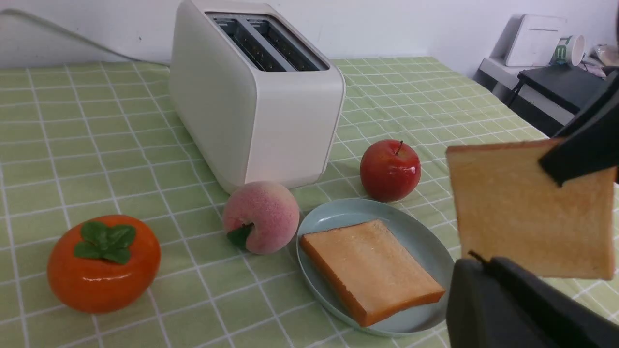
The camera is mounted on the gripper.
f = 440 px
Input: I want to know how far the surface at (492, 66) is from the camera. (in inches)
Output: 48.2in
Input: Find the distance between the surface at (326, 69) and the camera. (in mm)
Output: 461mm
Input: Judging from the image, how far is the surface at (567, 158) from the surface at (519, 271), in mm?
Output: 230mm
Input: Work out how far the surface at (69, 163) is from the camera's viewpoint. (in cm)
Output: 48.3cm
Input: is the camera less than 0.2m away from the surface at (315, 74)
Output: no
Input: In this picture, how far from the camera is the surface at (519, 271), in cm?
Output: 10.6cm
